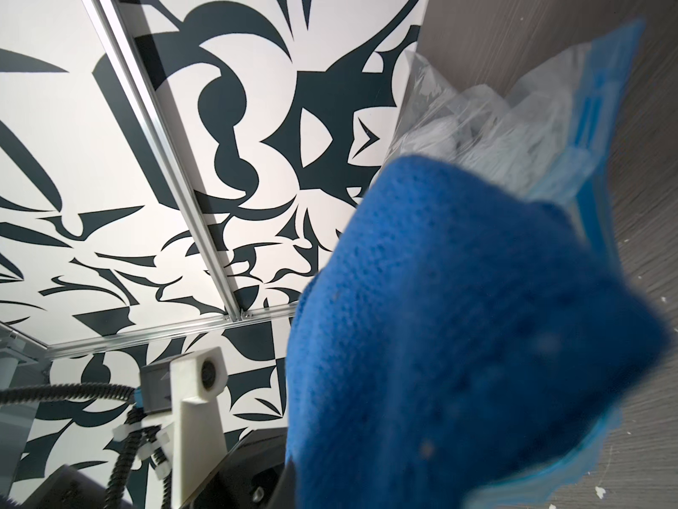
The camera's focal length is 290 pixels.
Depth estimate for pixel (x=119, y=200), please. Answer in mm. 555 millimeters
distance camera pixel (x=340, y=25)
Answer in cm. 42.9 centimeters
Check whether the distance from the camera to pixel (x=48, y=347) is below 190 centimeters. yep
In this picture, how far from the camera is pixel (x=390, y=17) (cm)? 43.3 centimeters
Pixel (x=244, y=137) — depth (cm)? 52.7 centimeters
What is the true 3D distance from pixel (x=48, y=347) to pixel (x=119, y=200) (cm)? 61.5 centimeters
